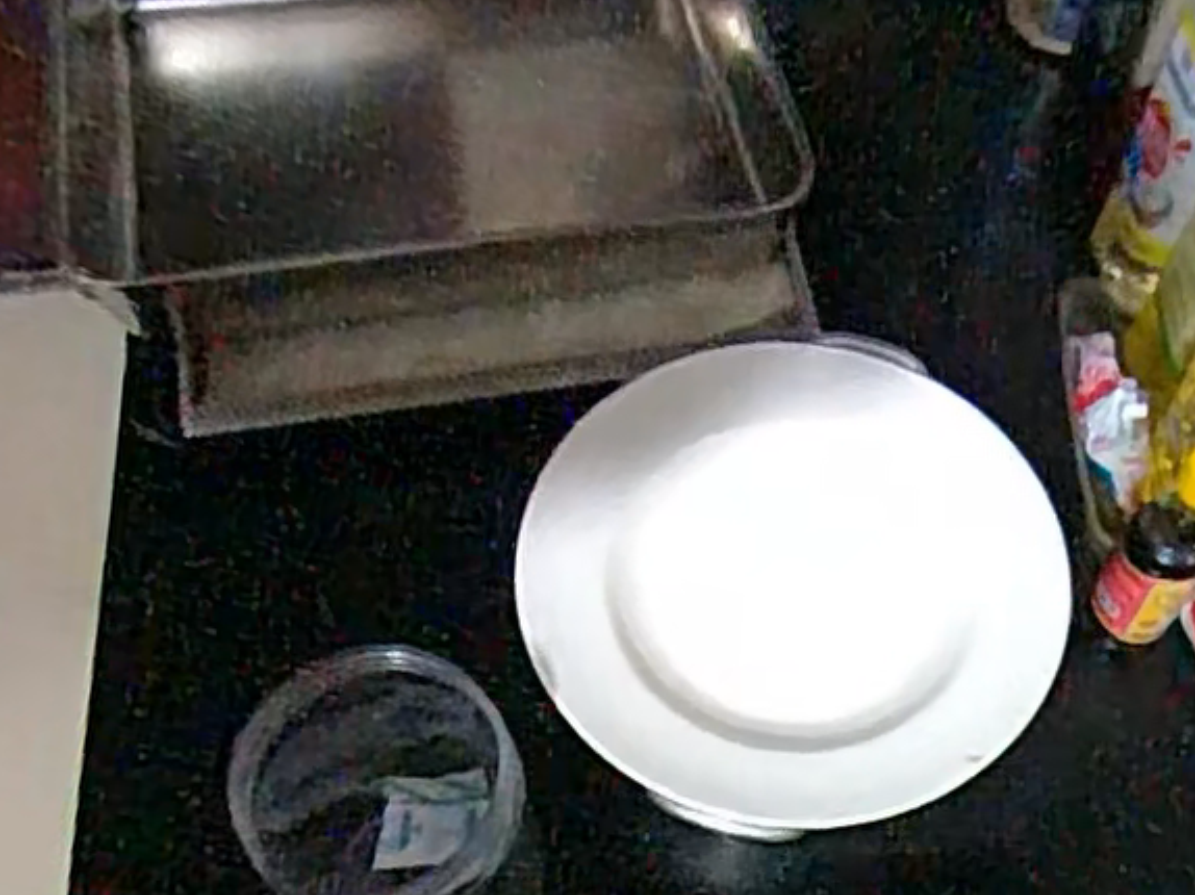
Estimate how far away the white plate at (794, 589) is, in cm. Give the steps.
Opposite edges: (513, 589), (1072, 589)
Physical span ≈ 22.6 cm
Span in the image = 1072 − 513 = 559 px
Focal length ≈ 1310 px
Depth = focal length × physical span / span in the image = 1310 × 22.6 / 559 = 53.0 cm
